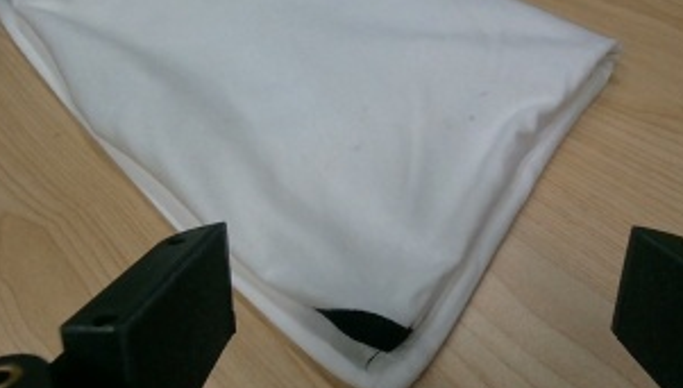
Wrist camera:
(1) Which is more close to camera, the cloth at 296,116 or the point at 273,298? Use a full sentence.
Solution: Of the cloth at 296,116 and the point at 273,298, the shallower in depth is the point at 273,298.
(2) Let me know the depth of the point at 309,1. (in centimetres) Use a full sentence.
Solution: Along the camera's viewing axis, the point at 309,1 is 27.3 centimetres out.
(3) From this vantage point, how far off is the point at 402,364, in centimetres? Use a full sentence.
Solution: Measured from the camera, the point at 402,364 is 14.6 centimetres away.
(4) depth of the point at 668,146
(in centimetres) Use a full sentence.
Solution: Along the camera's viewing axis, the point at 668,146 is 18.4 centimetres out.
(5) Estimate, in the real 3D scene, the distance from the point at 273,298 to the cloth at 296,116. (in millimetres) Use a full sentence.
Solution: The actual distance between the point at 273,298 and the cloth at 296,116 is close to 88 millimetres.
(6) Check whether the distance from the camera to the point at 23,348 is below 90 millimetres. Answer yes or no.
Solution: no
